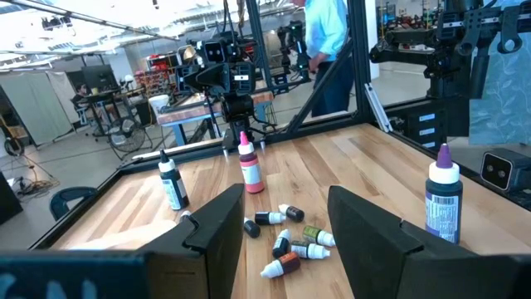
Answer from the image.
the bottle at (443, 183) distance to camera	281mm.
sideways alignment to the bottle at (443, 183)	Right by 174mm.
